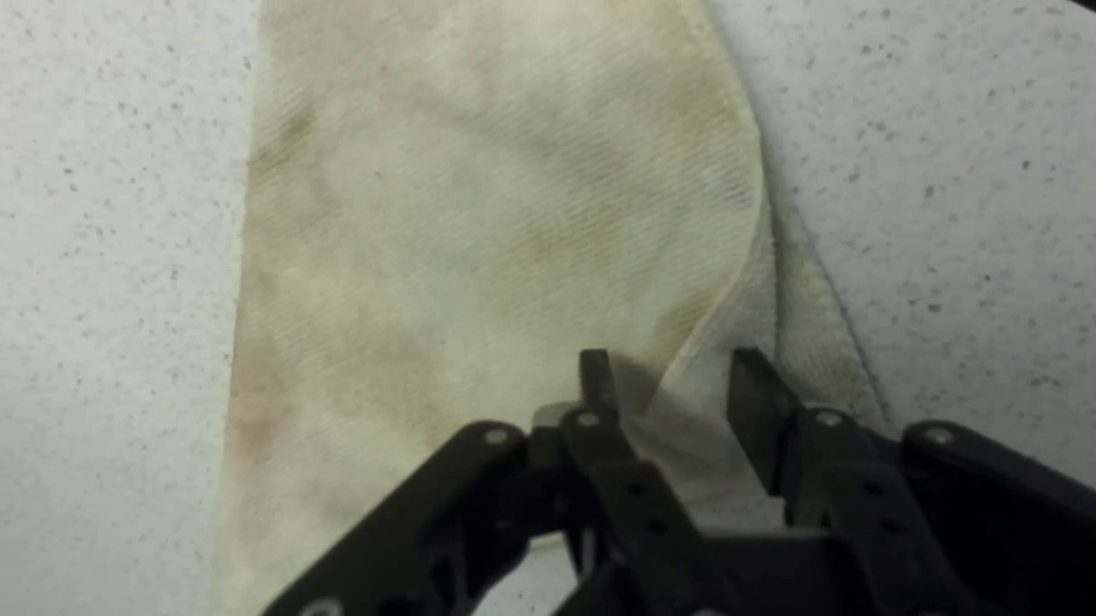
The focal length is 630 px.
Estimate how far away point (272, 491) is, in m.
0.235
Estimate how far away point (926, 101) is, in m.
0.141
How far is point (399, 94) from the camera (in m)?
0.173
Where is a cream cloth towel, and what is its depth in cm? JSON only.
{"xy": [511, 216], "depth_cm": 17.6}
